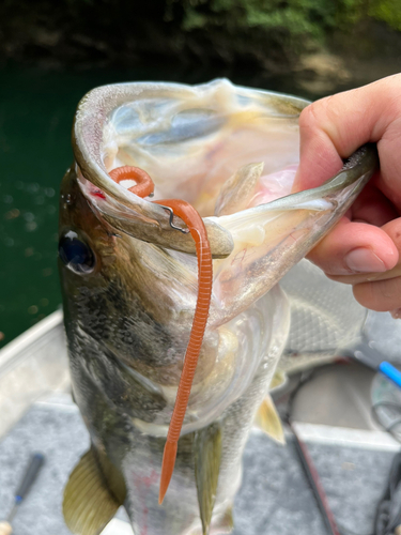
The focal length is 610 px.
What's the depth to the soft plastic worm lure, in inches?
=> 8.3
